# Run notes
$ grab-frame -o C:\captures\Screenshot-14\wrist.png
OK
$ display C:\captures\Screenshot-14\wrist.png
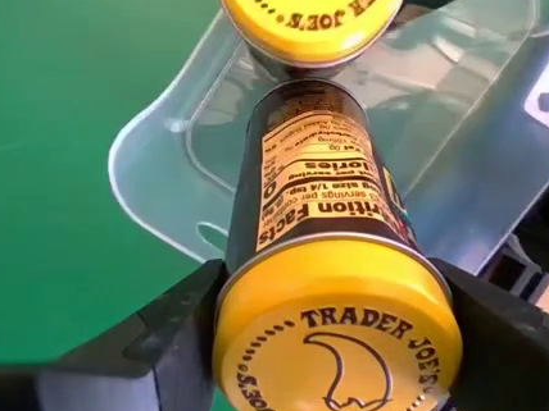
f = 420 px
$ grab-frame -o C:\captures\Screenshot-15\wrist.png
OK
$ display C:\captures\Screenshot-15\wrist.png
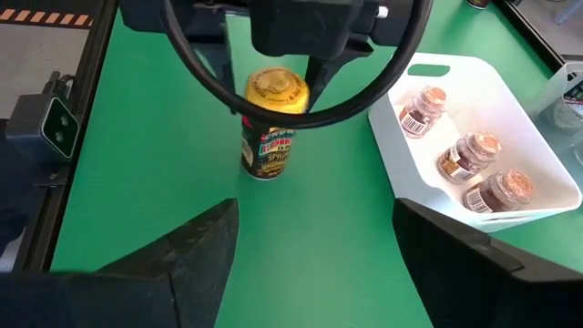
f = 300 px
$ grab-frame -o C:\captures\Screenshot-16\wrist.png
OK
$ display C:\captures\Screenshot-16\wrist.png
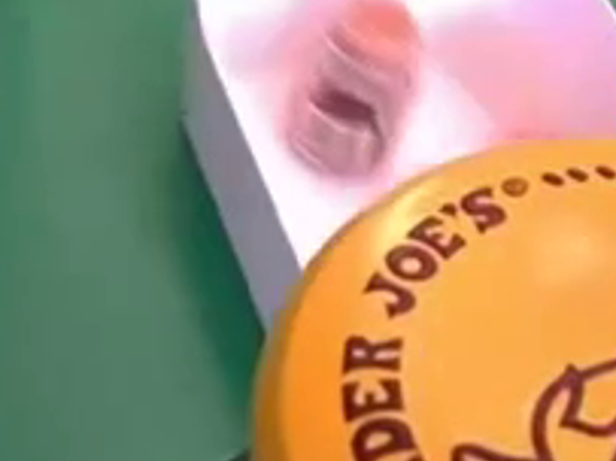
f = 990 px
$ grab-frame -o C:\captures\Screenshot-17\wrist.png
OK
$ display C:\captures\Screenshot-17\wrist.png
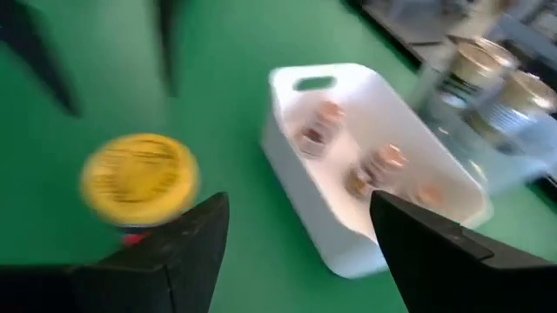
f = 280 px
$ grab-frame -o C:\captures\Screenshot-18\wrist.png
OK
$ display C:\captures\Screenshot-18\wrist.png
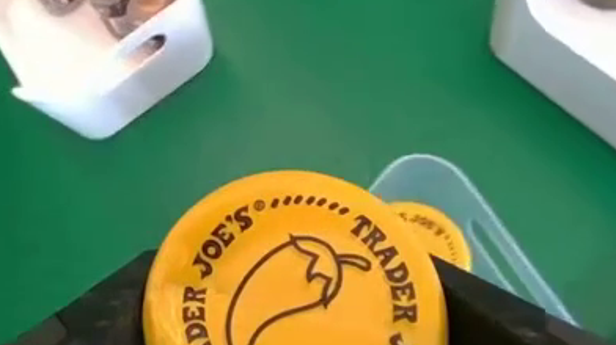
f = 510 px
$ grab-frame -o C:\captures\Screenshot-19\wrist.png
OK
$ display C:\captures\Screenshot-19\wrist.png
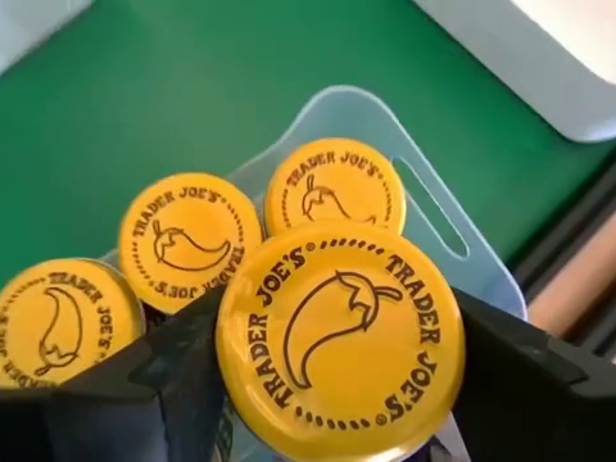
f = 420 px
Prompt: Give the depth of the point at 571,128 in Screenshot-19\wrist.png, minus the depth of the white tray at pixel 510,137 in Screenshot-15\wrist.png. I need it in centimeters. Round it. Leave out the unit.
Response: -6

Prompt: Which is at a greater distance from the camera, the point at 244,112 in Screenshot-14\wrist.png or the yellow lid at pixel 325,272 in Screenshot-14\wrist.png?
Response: point at 244,112 in Screenshot-14\wrist.png

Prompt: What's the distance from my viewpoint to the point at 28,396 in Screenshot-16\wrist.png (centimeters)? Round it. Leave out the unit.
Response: 30

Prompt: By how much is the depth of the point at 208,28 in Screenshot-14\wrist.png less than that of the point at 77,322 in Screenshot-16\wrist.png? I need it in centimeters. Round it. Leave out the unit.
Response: 11

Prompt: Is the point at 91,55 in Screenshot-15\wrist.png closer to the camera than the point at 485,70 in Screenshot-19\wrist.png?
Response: No.

